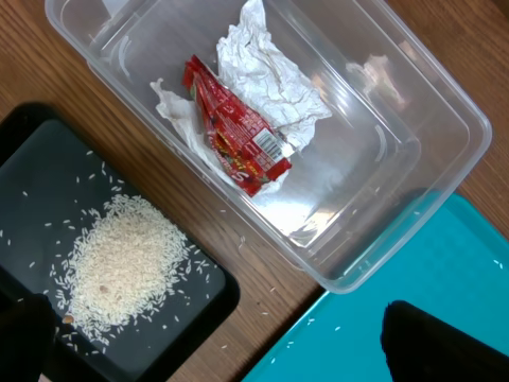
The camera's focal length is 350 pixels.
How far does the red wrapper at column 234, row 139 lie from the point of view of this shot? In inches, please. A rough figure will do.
12in
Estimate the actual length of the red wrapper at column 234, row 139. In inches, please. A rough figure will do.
5in
